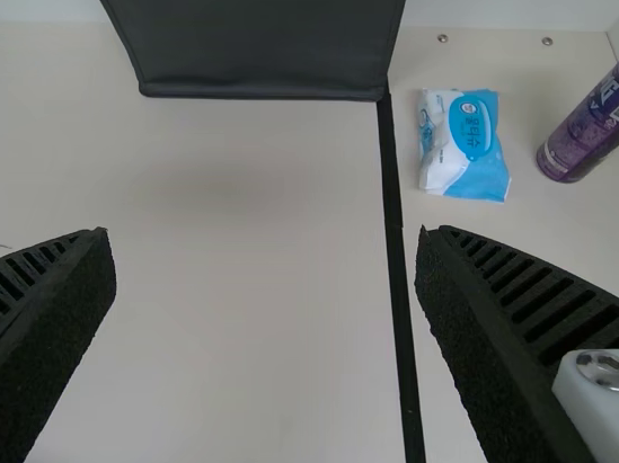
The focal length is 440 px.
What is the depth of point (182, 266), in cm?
45.2
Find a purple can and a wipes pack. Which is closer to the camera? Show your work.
Purple can: pixel (602, 116), depth ~ 40.3 cm
Wipes pack: pixel (463, 145), depth ~ 45.3 cm
Depths: 40.3 < 45.3
Closer to the camera: purple can
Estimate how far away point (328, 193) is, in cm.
48.9
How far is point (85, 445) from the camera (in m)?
0.382
